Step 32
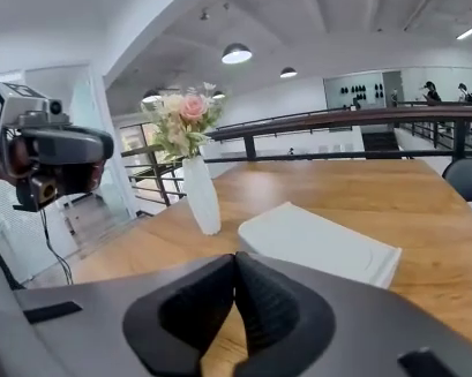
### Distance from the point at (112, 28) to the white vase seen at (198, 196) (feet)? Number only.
9.3

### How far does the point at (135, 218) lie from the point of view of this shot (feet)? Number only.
8.2

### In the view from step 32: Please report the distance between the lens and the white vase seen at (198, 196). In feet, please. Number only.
1.3

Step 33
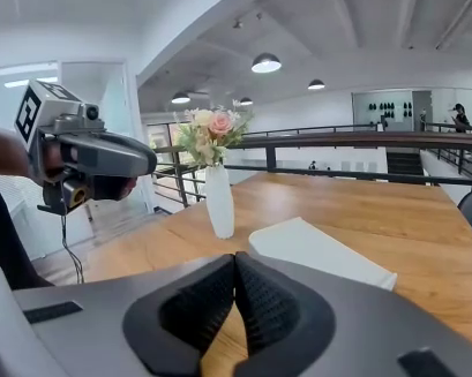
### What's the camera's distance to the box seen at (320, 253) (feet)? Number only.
1.0

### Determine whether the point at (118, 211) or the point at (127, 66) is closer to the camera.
point at (127, 66)

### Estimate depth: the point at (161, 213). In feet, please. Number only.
8.5

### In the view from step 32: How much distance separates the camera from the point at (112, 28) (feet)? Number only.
4.7

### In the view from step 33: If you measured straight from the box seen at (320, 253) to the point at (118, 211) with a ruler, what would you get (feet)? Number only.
11.1

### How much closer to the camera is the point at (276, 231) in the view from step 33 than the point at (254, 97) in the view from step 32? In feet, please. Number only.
16.2

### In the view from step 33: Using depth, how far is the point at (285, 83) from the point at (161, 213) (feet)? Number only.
16.8

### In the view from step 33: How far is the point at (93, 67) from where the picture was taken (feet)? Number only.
5.6

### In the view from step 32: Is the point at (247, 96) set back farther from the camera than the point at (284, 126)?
yes

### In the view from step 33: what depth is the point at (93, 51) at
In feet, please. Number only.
5.0

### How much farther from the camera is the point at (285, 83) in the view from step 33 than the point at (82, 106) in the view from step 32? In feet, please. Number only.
9.2

